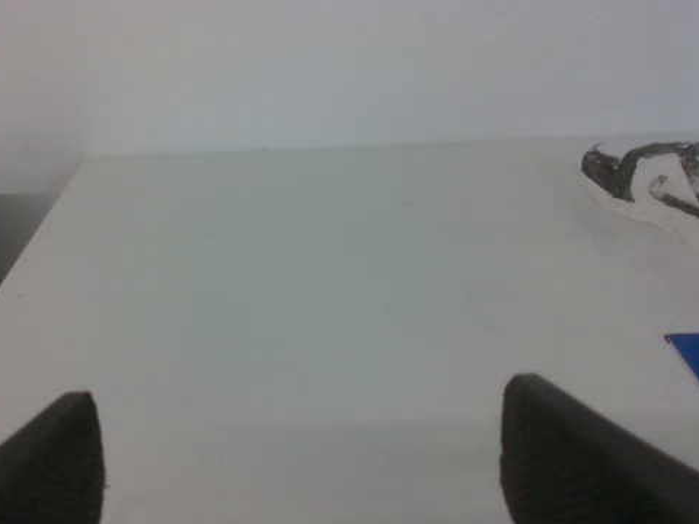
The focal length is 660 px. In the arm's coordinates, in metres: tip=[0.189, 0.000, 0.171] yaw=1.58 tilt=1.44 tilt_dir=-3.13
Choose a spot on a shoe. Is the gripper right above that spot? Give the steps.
Shoe: at (669, 187)
Spot straight below the gripper: below the image
Offset right in the image ≈ 0.255 m
Offset up in the image ≈ 0.324 m
Image right, in the arm's axes = (cos(yaw), sin(yaw)) = (cos(1.58), sin(1.58)) = (-0.009, 1.000)
Image up, in the arm's axes = (-sin(yaw), cos(yaw)) = (-1.000, -0.009)
Move = offset right × image right + offset up × image up = 0.255 × (-0.009, 1.000) + 0.324 × (-1.000, -0.009) = (-0.326, 0.252) m
Goal = tip + move = (0.189, 0.000) + (-0.326, 0.252) = (-0.137, 0.252) m
Distance to move = √((-0.326)² + 0.252²) = 0.412 m
Lined up (within 0.02 m)? 0.412 ≥ 0.02, so no
